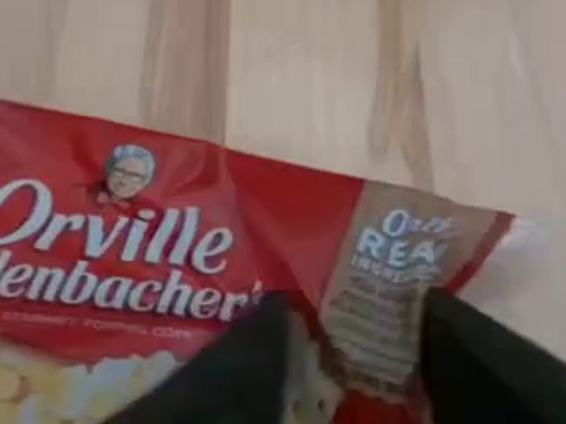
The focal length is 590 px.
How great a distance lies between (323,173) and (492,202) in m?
0.037

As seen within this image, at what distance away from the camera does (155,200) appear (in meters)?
0.104

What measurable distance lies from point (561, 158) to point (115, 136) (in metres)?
0.089

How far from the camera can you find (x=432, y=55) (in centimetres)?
13.0

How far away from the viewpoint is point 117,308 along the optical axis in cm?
9.8

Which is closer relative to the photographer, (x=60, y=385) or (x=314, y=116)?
(x=60, y=385)

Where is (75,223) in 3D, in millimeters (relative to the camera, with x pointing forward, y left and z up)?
(103, 36, -2)

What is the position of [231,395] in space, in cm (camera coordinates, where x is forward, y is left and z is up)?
(6.6, 0.6, -2.1)

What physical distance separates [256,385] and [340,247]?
1.37 inches

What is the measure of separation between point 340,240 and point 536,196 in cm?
4.5

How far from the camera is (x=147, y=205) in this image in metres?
0.104

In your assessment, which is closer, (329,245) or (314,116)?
(329,245)

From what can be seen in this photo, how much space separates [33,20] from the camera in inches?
5.52

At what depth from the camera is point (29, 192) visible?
105 millimetres

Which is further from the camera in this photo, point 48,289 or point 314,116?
point 314,116

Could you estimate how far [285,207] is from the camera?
103 millimetres

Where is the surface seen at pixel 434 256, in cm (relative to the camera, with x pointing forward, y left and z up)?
(9.9, -2.6, -0.8)

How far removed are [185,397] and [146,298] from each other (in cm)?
3.6

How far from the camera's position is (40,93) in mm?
132

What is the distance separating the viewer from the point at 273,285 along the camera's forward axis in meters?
0.099

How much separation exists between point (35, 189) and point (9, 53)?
0.163 feet
